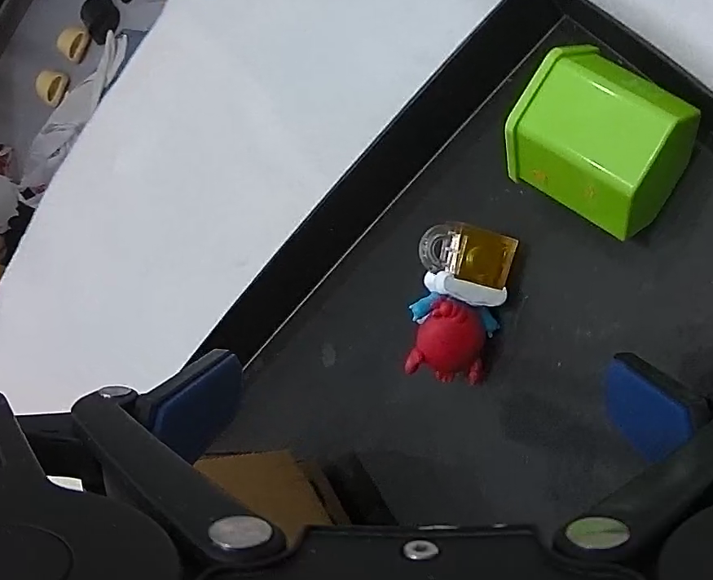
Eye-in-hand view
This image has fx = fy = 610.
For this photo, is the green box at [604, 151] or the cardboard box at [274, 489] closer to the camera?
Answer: The green box
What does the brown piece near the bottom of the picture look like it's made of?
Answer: It looks like it's made of cardboard.
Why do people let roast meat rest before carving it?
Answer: Resting helps the meat hold on to its juices, so less runs out when it's cut.
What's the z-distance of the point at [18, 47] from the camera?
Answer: 201.4 cm
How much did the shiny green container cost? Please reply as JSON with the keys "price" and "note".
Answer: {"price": null, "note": "The photo can't show what it cost."}
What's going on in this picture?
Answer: A gripper with two open fingers is over a dark surface with raised black edges, where a few small colourful objects and a bright green container are lying.
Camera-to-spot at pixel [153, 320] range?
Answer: 35.9 cm
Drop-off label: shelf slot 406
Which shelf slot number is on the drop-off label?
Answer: Slot 406.
